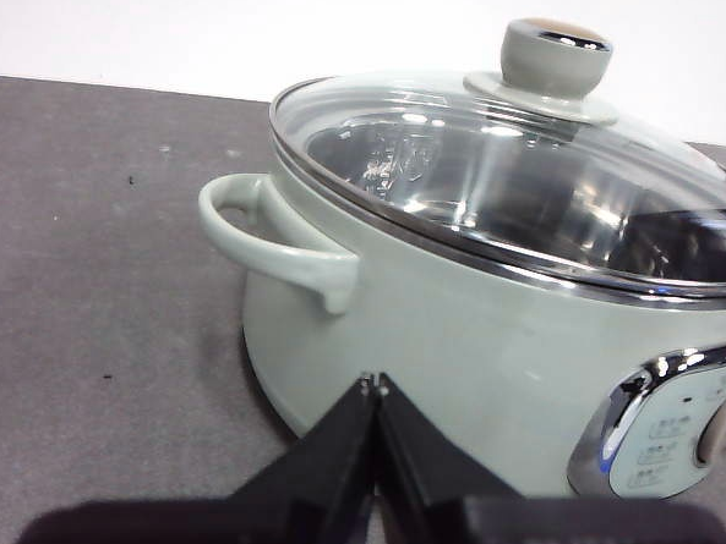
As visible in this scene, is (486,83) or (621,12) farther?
(621,12)

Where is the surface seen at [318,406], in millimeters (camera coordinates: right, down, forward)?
(-19, 57, 236)

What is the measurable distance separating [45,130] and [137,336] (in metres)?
0.33

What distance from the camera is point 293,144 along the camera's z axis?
223mm

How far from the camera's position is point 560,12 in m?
0.79

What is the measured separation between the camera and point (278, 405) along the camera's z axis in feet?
0.85

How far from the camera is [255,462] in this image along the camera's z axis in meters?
0.26

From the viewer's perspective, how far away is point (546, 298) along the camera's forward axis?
0.18m

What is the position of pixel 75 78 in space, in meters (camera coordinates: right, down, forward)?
(-0.343, -0.231, 0.678)

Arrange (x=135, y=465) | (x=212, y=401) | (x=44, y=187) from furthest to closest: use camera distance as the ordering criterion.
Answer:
(x=44, y=187) → (x=212, y=401) → (x=135, y=465)

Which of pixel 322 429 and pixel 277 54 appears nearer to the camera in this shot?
pixel 322 429

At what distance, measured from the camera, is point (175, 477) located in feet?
0.82

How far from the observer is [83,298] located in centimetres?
34.0

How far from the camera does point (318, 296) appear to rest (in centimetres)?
21.6

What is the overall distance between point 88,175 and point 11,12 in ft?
0.98

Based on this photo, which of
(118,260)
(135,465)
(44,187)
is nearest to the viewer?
(135,465)

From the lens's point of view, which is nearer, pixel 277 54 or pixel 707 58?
pixel 277 54

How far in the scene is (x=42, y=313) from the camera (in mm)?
324

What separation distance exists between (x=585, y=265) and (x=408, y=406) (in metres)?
0.10

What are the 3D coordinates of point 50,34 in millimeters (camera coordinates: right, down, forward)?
(-355, -271, 646)

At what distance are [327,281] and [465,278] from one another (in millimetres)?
50

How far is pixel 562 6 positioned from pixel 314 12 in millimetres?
352

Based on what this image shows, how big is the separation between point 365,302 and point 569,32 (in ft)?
0.47
